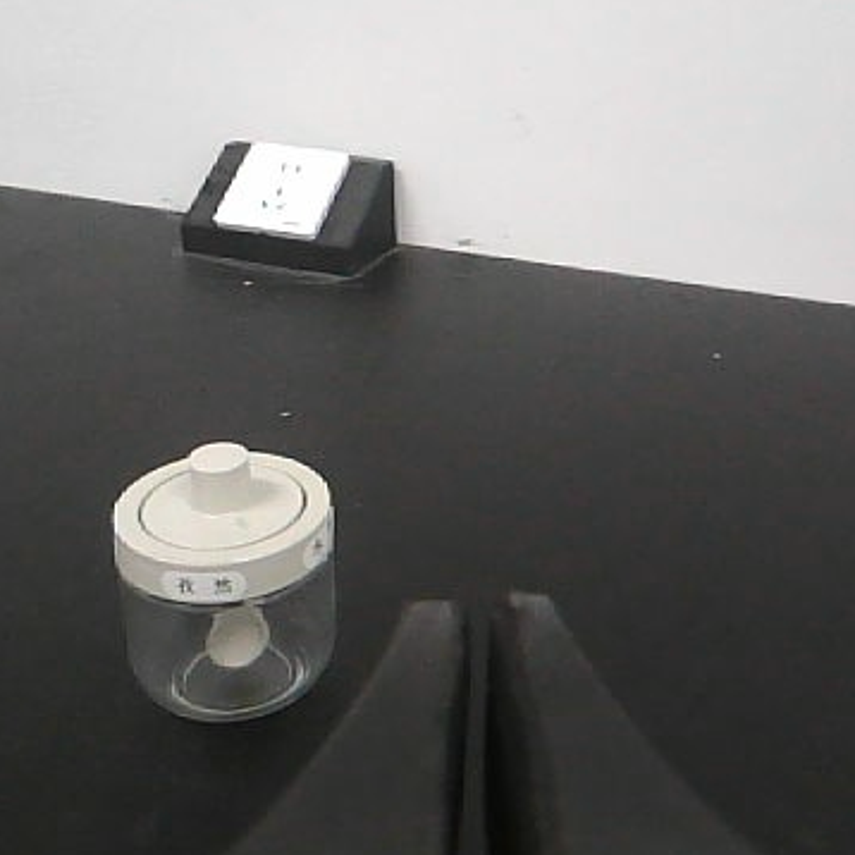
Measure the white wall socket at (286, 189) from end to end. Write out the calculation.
Physical size ≈ 8.4 cm
Opposite edges: (232, 181), (332, 196)
Size in pixels = √((332 - 232)² + (196 - 181)²) = 101 px
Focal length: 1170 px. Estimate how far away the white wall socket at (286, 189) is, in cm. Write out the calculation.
Depth = focal length × physical size / size in pixels = 1170 × 8.4 / 101 = 97.3 cm
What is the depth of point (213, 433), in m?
0.67
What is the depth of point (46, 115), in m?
1.03
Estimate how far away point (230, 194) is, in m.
0.93
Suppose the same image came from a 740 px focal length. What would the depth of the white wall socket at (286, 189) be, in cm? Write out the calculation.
Depth = focal length × physical size / size in pixels = 740 × 8.4 / 101 = 61.5 cm
